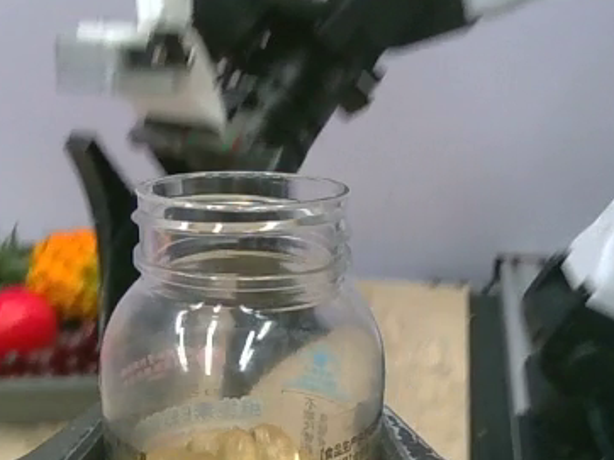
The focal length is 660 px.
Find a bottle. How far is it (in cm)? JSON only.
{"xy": [241, 357], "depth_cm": 10.3}
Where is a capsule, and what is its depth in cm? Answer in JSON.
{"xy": [279, 447], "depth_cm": 10.4}
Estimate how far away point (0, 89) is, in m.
0.80
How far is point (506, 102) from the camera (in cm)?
68.3
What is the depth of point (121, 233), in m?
0.36
